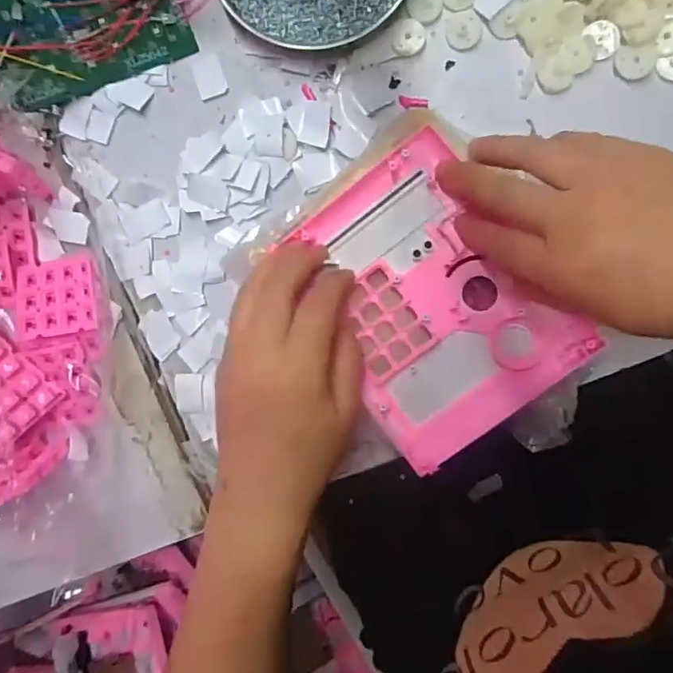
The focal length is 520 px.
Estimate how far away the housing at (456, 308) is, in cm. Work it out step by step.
Edge pixels: (344, 184), (519, 412)
Actual span ≈ 17.2 cm
Span in pixels = sqrt((519 - 344)^2 + (412 - 184)^2) = 287 px
Distance from the camera = focal length * actual span / span in pixels = 520 * 17.2 / 287 = 31.2 cm
